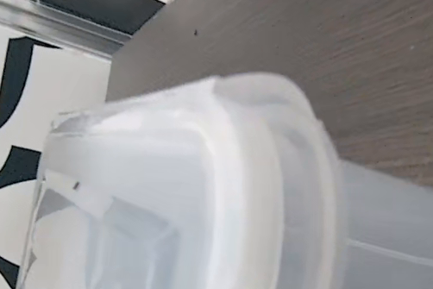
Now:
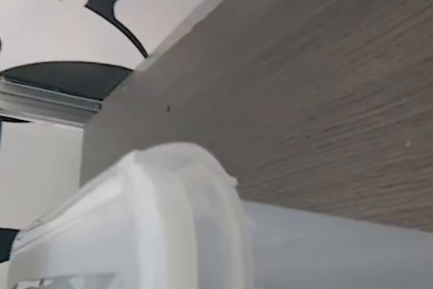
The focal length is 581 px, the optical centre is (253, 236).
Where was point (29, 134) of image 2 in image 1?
[58, 61]
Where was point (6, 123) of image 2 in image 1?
[37, 47]
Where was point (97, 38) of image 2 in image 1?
out of view
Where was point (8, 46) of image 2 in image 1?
out of view
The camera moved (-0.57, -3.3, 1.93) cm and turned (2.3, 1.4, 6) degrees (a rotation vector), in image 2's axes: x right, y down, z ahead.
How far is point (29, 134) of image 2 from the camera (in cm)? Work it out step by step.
In image 1: (58, 61)
Lens distortion: small, but non-square pixels can throw off triangulation
Depth ≈ 70.5 cm
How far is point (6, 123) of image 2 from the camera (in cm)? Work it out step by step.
In image 1: (37, 47)
Lens distortion: small, but non-square pixels can throw off triangulation
Depth ≈ 69.5 cm
